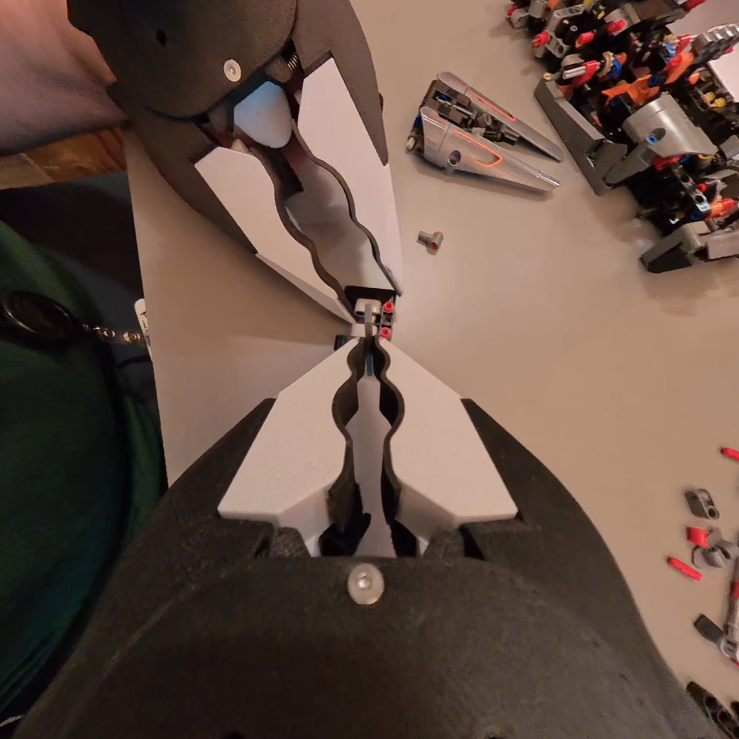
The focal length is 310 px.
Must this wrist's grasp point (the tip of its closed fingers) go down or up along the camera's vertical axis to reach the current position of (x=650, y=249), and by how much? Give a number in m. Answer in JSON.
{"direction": "up", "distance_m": 0.063}

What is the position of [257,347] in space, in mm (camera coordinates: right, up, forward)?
(-68, 13, 187)

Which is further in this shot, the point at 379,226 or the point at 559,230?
the point at 559,230

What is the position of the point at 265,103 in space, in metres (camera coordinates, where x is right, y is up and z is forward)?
(-0.045, 0.116, 0.135)

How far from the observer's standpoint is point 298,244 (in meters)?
0.149

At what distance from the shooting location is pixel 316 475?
7.1 cm

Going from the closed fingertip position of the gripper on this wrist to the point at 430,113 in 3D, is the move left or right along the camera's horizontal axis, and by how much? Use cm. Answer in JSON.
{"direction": "right", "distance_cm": 4.0}

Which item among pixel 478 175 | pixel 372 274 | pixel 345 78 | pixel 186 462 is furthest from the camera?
pixel 478 175

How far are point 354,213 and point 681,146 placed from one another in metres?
0.196

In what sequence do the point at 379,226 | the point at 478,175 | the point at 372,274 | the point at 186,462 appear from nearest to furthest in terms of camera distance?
the point at 379,226 → the point at 186,462 → the point at 372,274 → the point at 478,175

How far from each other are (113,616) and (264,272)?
183 millimetres

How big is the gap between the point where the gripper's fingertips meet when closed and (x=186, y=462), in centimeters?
12.2

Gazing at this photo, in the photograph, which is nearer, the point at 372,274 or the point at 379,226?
the point at 379,226

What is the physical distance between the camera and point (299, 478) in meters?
0.070

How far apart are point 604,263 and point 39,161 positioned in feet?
2.670

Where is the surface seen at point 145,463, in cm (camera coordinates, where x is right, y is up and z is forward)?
(-15.4, -6.4, 21.2)

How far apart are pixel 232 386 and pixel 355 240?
12.2 cm

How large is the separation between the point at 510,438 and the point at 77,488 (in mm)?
211

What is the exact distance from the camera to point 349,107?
4.90 inches

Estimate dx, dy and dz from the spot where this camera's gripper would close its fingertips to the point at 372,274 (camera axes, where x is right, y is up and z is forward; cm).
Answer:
(0.1, 4.7, 4.9)

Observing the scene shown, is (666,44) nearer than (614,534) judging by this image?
No

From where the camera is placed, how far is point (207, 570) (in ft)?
0.178

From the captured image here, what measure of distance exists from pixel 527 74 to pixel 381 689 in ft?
1.202

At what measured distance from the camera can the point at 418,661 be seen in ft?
0.137

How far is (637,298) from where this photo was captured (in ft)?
0.671

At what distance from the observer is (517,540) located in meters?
0.059

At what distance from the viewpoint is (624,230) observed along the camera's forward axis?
21.7 cm
